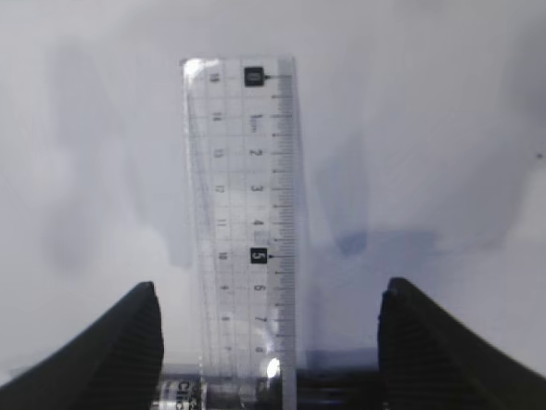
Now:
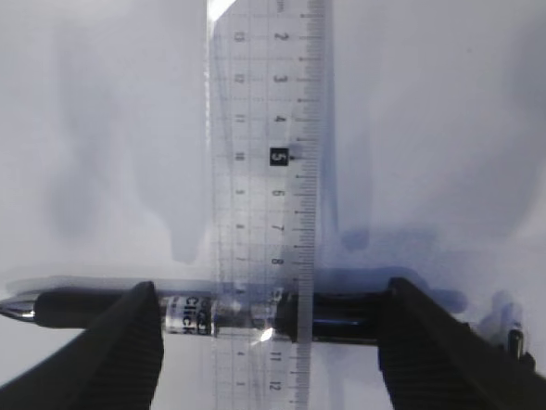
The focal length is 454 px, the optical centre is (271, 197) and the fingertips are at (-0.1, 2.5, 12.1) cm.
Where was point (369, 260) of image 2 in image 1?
[348, 341]
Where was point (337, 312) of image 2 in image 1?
[320, 392]
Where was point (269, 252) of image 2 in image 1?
[253, 341]
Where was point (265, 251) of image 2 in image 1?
[250, 340]
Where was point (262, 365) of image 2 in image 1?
out of view
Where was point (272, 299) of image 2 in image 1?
[258, 383]
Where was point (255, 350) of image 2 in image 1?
out of view
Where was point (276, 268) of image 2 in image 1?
[261, 356]
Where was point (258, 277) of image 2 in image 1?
[244, 364]
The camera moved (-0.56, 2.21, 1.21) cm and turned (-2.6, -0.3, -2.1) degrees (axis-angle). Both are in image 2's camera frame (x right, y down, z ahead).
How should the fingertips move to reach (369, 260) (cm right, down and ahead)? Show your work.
Match in image 1: (348, 341)
Lens distortion: small
With the camera's turn undone = (348, 341) rotated by (2.6, 0.3, 2.1) degrees = (345, 321)
Disparity in y = 321 - 260 = 61 px
Pixels from centre = 321 - 197 = 124 px
Depth = (focal length * move down - pixels from centre * move ahead) / disparity = (454 * 2.21 - 124 * 1.21) / 61 = (1003.34 - 150.04) / 61 = 853.3 / 61 = 14.0 cm
Right of the camera = (x - centre x) * depth / focal length = (369 - 271) * 14.0 / 454 = 3.0 cm
Down from the camera = (y - centre y) * depth / focal length = (260 - 197) * 14.0 / 454 = 1.9 cm
Offset = (right, down, depth) - fingertips = (3.0, 1.9, 14.0) - (-0.1, 2.5, 12.1) = (3.1, -0.6, 1.9) cm
If I closed now, would that point be between the fingertips? no
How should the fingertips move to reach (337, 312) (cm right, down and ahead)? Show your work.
Match in image 1: (320, 392)
Lens distortion: small
With the camera's turn undone = (320, 392) rotated by (2.6, 0.3, 2.1) degrees = (315, 370)
Disparity in y = 370 - 312 = 58 px
Pixels from centre = 370 - 197 = 173 px
Depth = (focal length * move down - pixels from centre * move ahead) / disparity = (454 * 2.21 - 173 * 1.21) / 58 = (1003.34 - 209.33) / 58 = 794.01 / 58 = 13.7 cm
Right of the camera = (x - centre x) * depth / focal length = (337 - 271) * 13.7 / 454 = 2.0 cm
Down from the camera = (y - centre y) * depth / focal length = (312 - 197) * 13.7 / 454 = 3.5 cm
Offset = (right, down, depth) - fingertips = (2.0, 3.5, 13.7) - (-0.1, 2.5, 12.1) = (2.1, 1.0, 1.6) cm
If I closed now, would that point be between the fingertips? maybe
